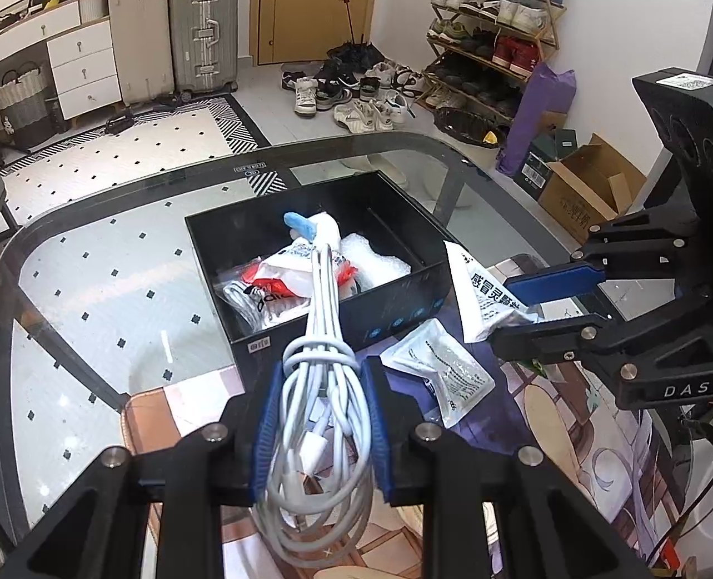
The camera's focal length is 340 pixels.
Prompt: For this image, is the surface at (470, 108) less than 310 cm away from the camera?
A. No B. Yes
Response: B

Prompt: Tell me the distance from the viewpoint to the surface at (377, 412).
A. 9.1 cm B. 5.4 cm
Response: A

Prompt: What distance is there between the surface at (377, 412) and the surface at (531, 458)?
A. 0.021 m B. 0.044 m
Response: B

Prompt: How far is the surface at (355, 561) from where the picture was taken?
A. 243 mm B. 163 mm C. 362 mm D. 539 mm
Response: B

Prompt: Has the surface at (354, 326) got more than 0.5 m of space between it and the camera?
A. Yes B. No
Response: B

